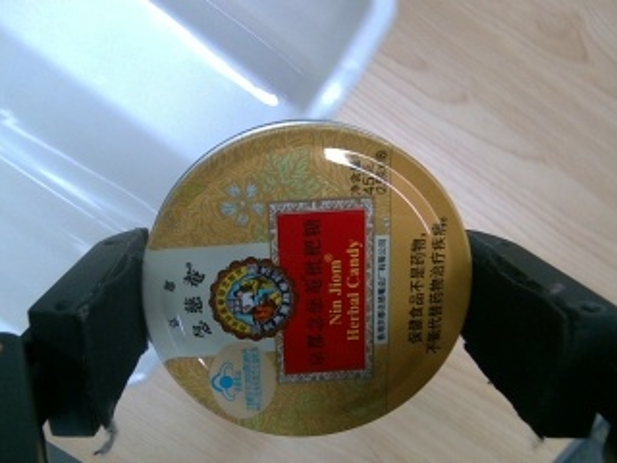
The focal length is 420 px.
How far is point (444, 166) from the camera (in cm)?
26.4
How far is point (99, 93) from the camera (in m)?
0.252
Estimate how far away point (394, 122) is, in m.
0.259
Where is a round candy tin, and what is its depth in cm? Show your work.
Position in the image: (309, 269)
Opposite edges: (145, 278), (469, 278)
Span in pixels = 469 − 145 = 324 px
True span ≈ 6.3 cm
Distance = focal length × true span ÷ span in pixels = 420 × 6.3 ÷ 324 = 8.2 cm
